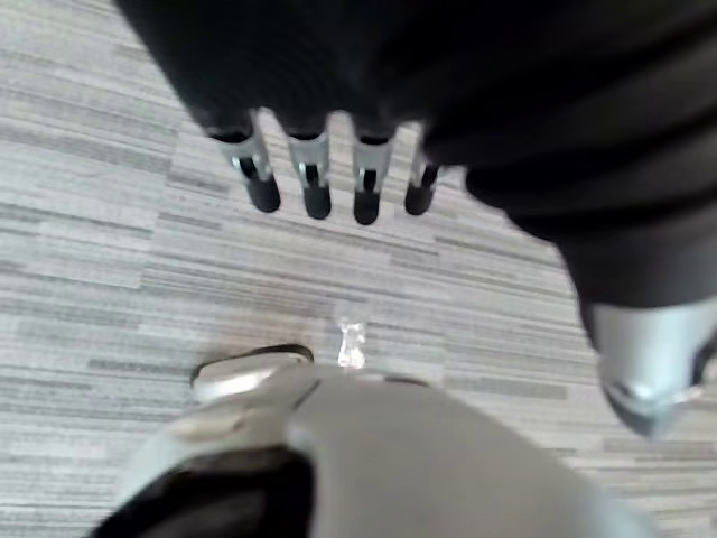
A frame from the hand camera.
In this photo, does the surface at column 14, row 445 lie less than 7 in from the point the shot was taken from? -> No.
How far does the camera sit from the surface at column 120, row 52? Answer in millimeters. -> 557 mm.
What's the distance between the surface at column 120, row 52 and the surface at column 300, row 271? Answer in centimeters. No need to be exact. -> 47 cm.
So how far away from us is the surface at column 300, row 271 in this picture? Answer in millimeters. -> 585 mm.
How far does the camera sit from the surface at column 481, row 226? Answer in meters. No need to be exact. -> 0.72 m.
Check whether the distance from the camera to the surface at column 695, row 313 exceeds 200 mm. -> No.
